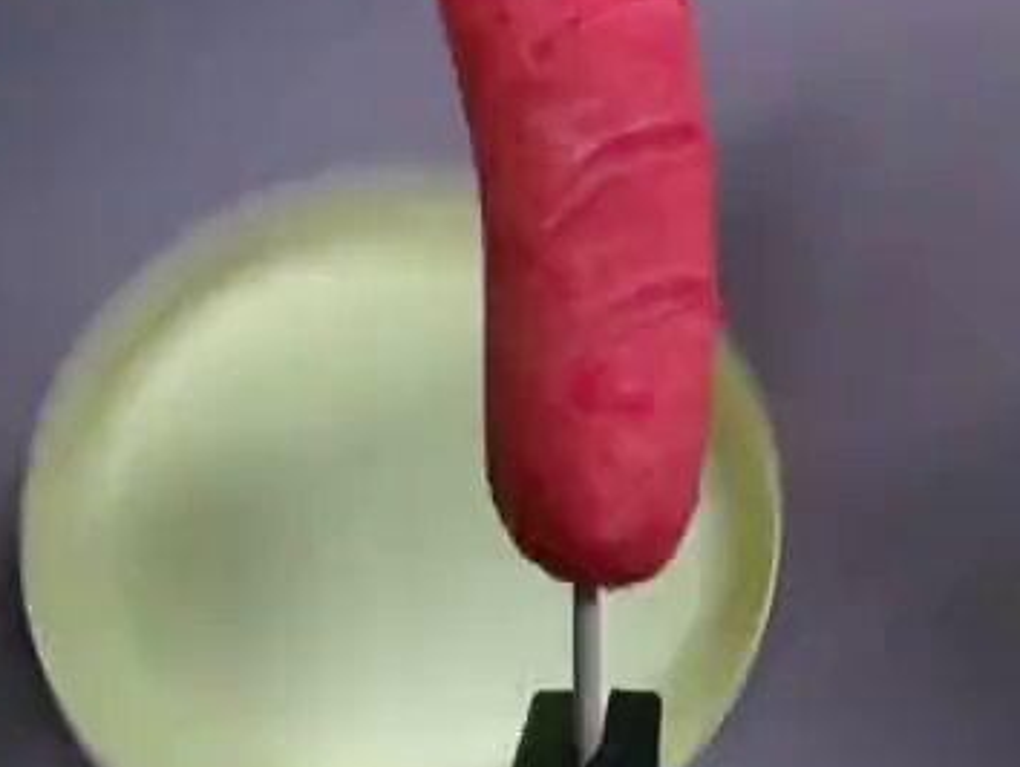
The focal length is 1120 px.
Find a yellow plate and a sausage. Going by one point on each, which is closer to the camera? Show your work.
Yellow plate: pixel (223, 520), depth ≈ 27.9 cm
Sausage: pixel (571, 145), depth ≈ 11.3 cm
Comparison: 11.3 < 27.9
Answer: sausage
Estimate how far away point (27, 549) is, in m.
0.251
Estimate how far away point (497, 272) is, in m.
0.119
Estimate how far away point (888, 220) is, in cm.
30.3
